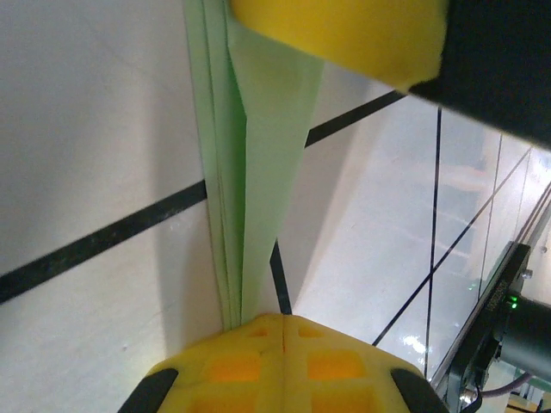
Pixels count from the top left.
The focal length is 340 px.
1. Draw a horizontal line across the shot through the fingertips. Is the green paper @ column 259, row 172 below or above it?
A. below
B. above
B.
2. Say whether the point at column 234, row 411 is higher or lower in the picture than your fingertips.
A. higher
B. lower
B.
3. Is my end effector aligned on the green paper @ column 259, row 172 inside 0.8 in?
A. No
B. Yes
A.
